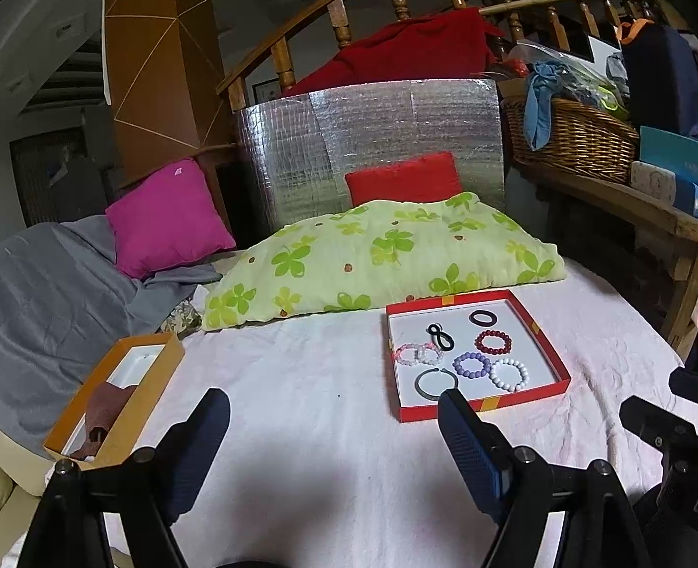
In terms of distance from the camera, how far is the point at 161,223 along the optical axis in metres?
0.791

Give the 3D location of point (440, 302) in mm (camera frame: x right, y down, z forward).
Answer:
(182, 36, 589)

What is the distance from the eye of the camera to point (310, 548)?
236 millimetres

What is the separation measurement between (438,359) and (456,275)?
236mm

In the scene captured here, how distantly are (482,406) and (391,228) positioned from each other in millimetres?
489

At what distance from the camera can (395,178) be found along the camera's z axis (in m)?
1.060

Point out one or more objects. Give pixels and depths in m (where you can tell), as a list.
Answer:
- shallow red box (481, 406)
- orange box (151, 384): 0.470 m

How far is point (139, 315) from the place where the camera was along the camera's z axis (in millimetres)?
653

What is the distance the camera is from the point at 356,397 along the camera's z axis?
434mm

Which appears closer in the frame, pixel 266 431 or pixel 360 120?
pixel 266 431

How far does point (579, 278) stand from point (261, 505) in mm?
841

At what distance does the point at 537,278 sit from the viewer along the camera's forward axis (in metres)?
0.620

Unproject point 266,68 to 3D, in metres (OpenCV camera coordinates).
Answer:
(-1.171, -3.281, 3.647)

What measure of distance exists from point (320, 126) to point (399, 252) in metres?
0.689

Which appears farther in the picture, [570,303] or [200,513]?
[570,303]

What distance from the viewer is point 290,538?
0.247m

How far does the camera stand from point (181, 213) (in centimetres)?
81.7

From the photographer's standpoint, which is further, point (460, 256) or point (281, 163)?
point (281, 163)
